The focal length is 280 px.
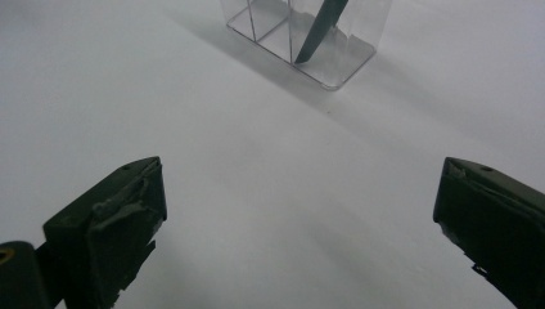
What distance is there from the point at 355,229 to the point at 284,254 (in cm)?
4.4

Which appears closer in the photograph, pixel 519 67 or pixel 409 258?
pixel 409 258

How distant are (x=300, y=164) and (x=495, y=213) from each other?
0.406ft

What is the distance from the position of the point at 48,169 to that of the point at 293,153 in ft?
0.591

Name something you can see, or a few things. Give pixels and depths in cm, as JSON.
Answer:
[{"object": "brush handle", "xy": [321, 30], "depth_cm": 17.2}, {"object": "organiser", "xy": [302, 39], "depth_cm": 19.0}]

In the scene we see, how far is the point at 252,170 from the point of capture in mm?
187

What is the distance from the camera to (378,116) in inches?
7.76

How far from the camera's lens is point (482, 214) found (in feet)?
0.233

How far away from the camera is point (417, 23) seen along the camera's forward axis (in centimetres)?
23.6

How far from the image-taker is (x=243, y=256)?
0.162 meters

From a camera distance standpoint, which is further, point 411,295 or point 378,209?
point 378,209

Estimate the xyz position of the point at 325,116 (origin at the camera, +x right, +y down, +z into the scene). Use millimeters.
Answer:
(39, -27, 201)

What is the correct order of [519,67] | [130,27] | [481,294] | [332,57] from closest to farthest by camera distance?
[481,294], [332,57], [519,67], [130,27]

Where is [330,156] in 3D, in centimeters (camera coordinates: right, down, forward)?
(3.9, 0.2, 18.6)

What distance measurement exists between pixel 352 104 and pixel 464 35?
11.7 cm

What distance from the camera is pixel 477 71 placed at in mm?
208

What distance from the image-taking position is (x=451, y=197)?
0.262 ft

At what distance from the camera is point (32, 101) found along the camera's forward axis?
23.7 cm
